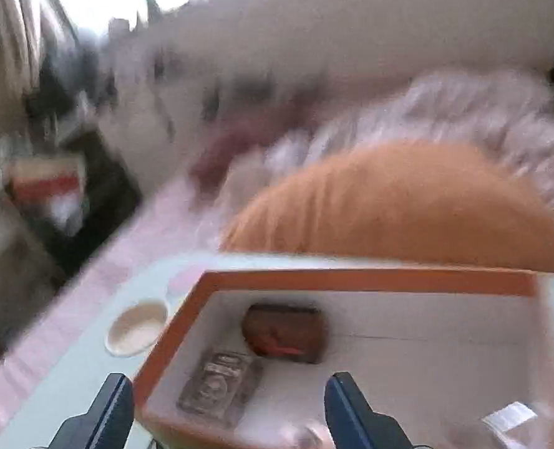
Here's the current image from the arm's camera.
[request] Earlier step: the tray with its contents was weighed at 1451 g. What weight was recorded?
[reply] 1451 g
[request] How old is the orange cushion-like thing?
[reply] Can't tell from the photo.
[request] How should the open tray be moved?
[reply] Keep it level so nothing spills.
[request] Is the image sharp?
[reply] No, it's quite blurry.
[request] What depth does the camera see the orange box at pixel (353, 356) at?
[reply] 0.28 metres
